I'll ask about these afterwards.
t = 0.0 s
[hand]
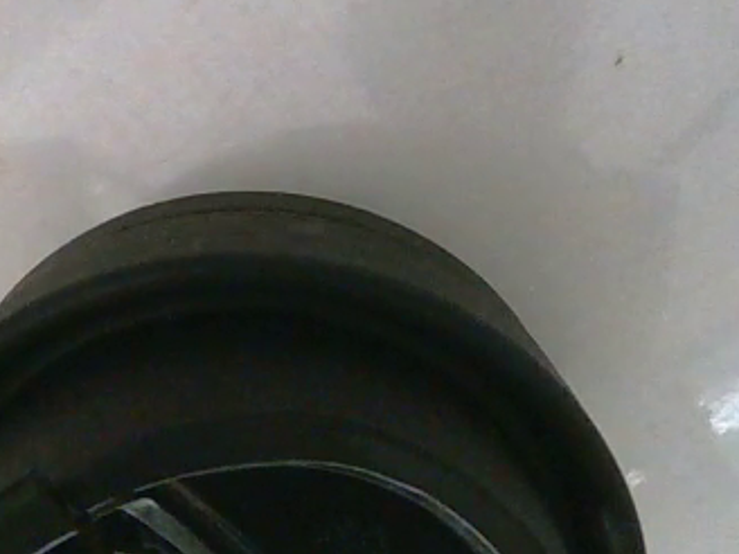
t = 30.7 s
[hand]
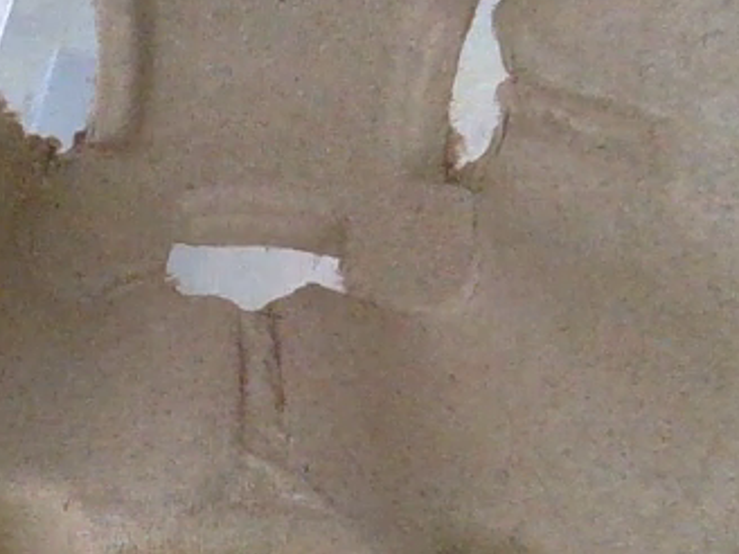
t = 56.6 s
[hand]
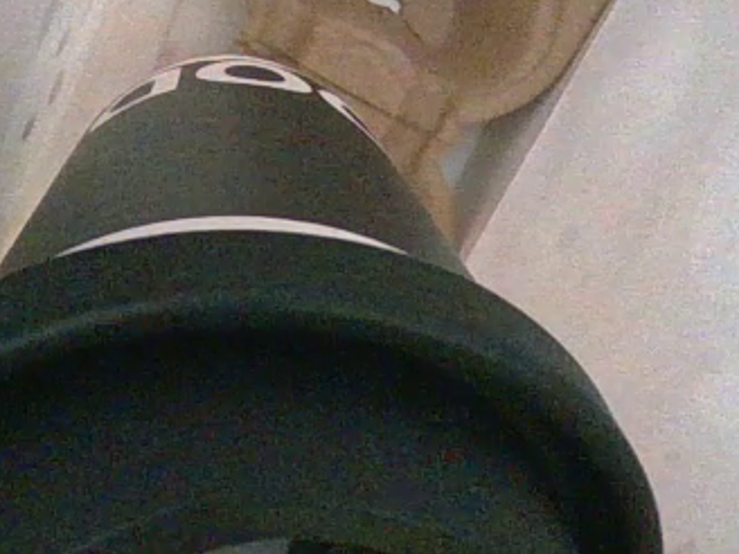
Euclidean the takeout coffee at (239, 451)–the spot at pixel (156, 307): 1.5 centimeters
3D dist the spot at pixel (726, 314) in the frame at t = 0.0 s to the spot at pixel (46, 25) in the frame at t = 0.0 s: 10.7 centimeters
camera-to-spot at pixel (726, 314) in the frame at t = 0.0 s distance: 13.3 centimeters
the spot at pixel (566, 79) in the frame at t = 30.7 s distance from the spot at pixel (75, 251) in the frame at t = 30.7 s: 5.6 centimeters
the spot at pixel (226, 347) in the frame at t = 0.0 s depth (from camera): 8.2 centimeters
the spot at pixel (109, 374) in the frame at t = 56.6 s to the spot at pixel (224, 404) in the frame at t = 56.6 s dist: 1.2 centimeters
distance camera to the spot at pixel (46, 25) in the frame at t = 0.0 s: 13.0 centimeters
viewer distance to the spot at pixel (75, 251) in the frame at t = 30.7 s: 9.9 centimeters
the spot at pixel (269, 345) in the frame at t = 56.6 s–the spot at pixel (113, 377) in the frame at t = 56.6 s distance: 1.5 centimeters
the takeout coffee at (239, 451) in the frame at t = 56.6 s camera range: 7.2 centimeters
